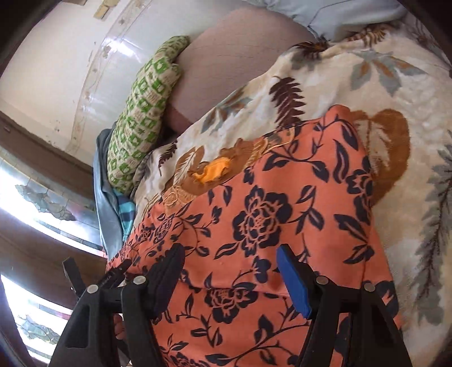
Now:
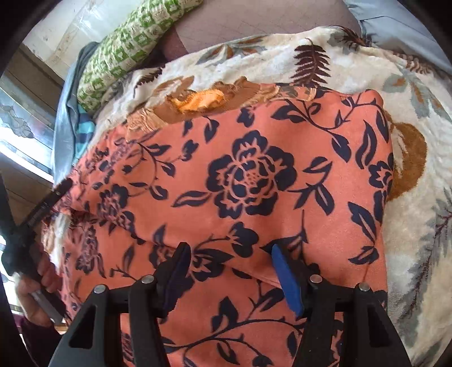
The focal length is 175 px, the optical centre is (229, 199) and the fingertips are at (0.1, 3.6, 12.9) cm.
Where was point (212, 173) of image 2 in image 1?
[235, 227]
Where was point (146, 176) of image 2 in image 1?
[191, 241]
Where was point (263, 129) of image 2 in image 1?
[260, 182]
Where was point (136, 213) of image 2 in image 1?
[188, 269]
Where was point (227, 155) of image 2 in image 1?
[243, 211]
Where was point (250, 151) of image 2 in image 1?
[254, 202]
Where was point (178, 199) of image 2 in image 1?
[217, 253]
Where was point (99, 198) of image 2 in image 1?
[155, 262]
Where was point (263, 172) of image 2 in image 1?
[266, 214]
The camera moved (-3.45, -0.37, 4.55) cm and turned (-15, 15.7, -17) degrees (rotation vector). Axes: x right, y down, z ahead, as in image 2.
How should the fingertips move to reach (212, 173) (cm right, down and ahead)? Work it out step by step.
Same point in image 1: (235, 227)
Lens distortion: small
Corrected for the turn = (235, 227) rotated by (15, -15.7, 17) degrees = (185, 175)
Shift in x = 185 - 212 = -27 px
Pixels from centre = 185 - 229 = -44 px
Depth = (focal length · move right - pixels from centre · move ahead) / shift = (175 · (-3.45) - (-44) · 4.55) / (-27) = (-603.75 - (-200.2)) / (-27) = -403.55 / (-27) = 14.9 cm
Right of the camera = (x - centre x) · depth / focal length = (212 - 229) · 14.9 / 175 = -1.4 cm
Down from the camera = (y - centre y) · depth / focal length = (173 - 199) · 14.9 / 175 = -2.2 cm
From the fingertips = (right, down, depth) - fingertips = (-1.4, -2.2, 14.9) - (0.1, 3.6, 12.9) = (-1.5, -5.8, 2.0) cm
Between the fingers? no
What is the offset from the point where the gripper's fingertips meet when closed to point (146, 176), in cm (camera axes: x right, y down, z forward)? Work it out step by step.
Same point in image 1: (191, 241)
Lens distortion: too large to triangulate
Depth by eye ≈ 17.2 cm
Right of the camera ≈ -9.0 cm
Down from the camera ≈ -2.4 cm
From the fingertips = (right, down, depth) - fingertips = (-9.0, -2.4, 17.2) - (0.1, 3.6, 12.9) = (-9.1, -6.0, 4.3) cm
Between the fingers? no
